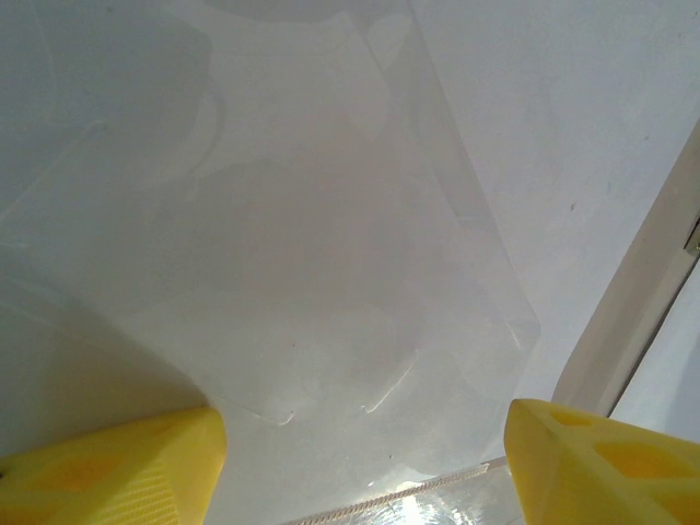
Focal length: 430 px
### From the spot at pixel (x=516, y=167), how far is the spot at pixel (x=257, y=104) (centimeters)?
7.0 cm.

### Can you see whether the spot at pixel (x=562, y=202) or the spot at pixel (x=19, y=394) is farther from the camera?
The spot at pixel (x=562, y=202).

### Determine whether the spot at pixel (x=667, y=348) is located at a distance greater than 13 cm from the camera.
Yes.

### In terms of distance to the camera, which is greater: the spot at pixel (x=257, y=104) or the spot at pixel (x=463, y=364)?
The spot at pixel (x=463, y=364).

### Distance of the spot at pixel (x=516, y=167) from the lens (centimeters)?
10.9 cm.

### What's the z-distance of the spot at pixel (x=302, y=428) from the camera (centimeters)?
10.4 cm.

